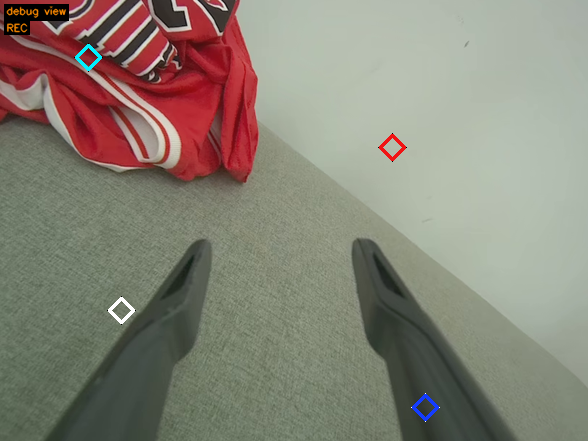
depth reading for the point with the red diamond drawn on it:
59cm.
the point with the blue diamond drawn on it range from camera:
6cm.
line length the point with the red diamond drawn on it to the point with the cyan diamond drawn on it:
49cm.
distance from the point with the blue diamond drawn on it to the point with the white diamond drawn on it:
15cm.
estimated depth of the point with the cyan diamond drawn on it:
18cm.
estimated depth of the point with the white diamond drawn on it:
16cm.
